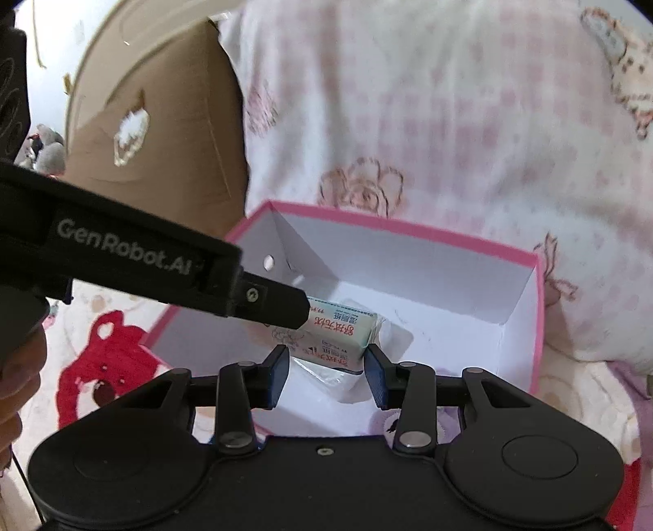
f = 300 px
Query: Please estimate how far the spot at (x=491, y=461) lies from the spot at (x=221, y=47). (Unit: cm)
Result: 50.2 cm or so.
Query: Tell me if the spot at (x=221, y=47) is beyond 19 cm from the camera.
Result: Yes.
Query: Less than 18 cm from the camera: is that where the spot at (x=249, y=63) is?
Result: No.
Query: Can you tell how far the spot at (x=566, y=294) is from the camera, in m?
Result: Approximately 0.219 m.
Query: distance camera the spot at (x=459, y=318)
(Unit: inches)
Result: The depth is 12.0 in.
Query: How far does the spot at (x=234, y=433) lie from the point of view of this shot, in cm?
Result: 5.9 cm.
